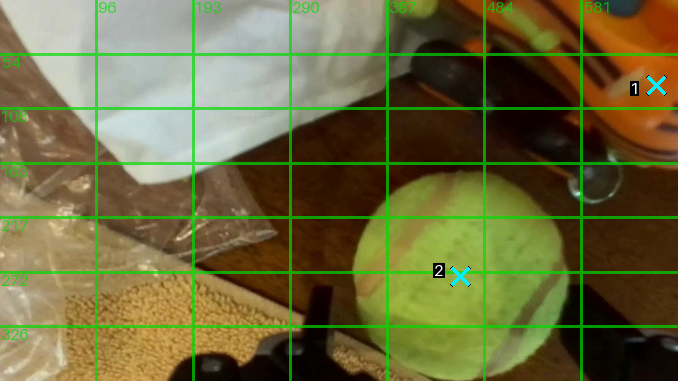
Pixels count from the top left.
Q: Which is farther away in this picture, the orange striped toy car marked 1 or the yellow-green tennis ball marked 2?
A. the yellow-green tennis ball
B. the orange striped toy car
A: A
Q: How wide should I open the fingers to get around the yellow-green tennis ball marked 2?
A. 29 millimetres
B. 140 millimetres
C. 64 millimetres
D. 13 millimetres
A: C
